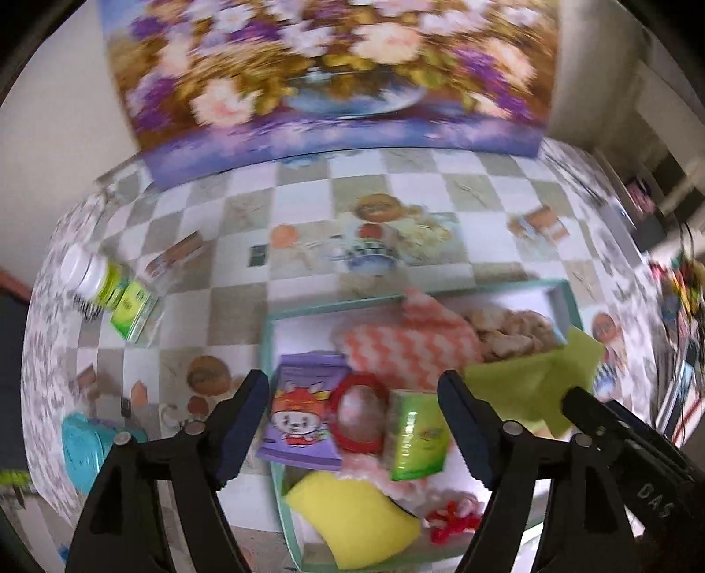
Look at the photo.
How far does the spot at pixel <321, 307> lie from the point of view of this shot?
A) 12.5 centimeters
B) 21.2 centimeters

B) 21.2 centimeters

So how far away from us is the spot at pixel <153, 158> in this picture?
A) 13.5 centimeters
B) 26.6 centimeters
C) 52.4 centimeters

B) 26.6 centimeters

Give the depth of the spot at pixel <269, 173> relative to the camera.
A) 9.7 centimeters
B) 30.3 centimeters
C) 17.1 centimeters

B) 30.3 centimeters

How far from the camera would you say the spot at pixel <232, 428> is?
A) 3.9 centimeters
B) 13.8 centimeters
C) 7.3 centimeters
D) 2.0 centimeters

C) 7.3 centimeters

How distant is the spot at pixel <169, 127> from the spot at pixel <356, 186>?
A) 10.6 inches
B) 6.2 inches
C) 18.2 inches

A) 10.6 inches

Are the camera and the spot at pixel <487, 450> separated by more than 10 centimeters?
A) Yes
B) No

B) No

